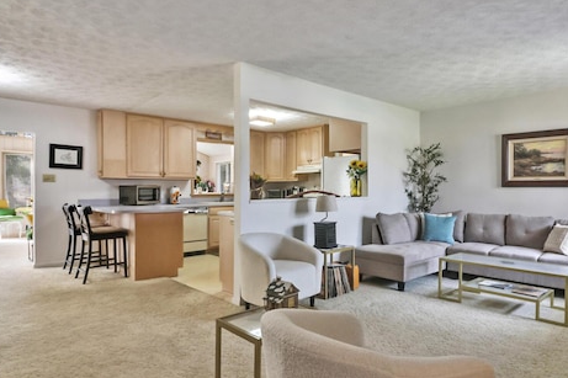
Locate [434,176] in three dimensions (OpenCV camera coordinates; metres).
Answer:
(2.47, -0.20, 5.78)

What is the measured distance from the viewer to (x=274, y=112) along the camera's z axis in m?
5.94

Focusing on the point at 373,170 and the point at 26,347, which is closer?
the point at 26,347

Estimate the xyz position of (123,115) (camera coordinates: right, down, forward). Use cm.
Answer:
(-258, -121, 627)

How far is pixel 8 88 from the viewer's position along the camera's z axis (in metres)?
4.98

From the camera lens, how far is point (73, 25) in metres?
3.03

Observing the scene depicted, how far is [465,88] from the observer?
14.8 ft

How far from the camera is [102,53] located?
3647mm

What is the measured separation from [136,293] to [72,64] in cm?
252

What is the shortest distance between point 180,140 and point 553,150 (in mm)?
5913

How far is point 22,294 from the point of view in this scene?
430 cm

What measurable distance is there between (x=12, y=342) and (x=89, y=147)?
153 inches

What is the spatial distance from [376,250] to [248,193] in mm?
1710

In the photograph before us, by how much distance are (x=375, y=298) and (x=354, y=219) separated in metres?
1.41

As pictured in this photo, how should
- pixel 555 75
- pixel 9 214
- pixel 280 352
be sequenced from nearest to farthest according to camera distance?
1. pixel 280 352
2. pixel 555 75
3. pixel 9 214

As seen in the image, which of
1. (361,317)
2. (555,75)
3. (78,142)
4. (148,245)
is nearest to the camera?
(361,317)

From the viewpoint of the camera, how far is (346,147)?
5634 mm

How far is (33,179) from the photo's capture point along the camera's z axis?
5.72 m

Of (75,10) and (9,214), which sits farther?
(9,214)

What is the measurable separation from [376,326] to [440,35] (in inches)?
99.3

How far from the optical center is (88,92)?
5121 mm

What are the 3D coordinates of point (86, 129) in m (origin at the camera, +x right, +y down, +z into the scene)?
(-3.12, -0.94, 6.20)
